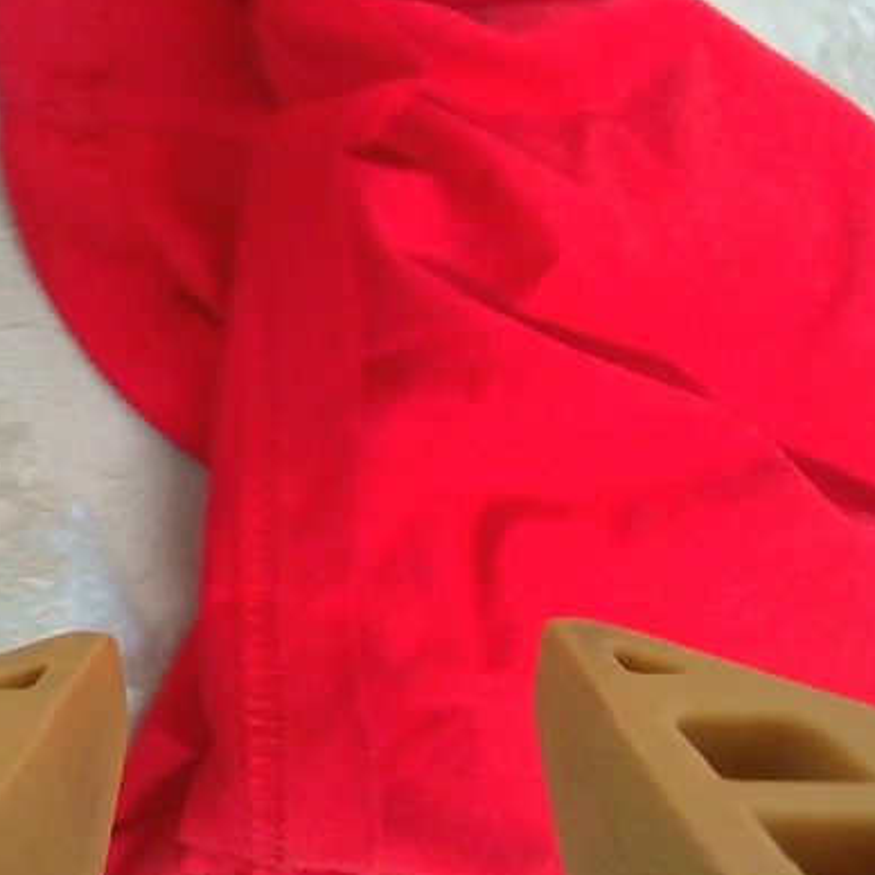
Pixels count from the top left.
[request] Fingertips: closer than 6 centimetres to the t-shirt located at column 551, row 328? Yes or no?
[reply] No
